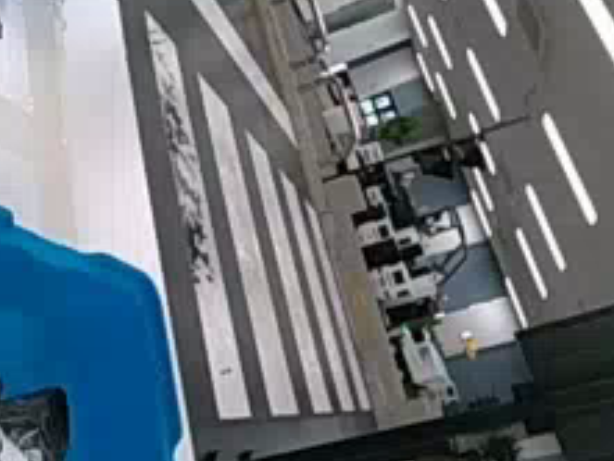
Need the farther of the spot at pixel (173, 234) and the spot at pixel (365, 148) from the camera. The spot at pixel (365, 148)
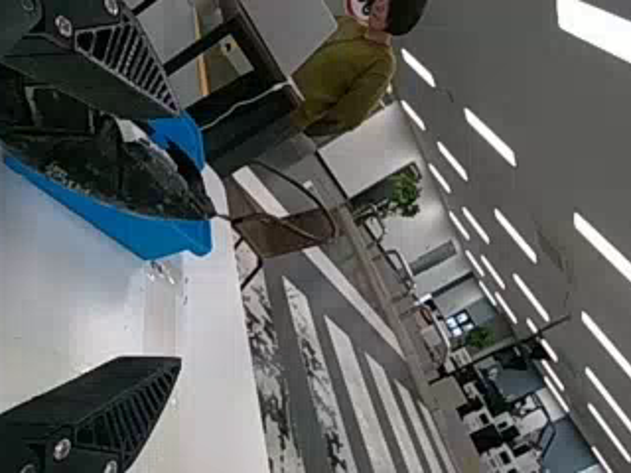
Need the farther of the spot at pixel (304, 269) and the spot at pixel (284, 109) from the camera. The spot at pixel (304, 269)
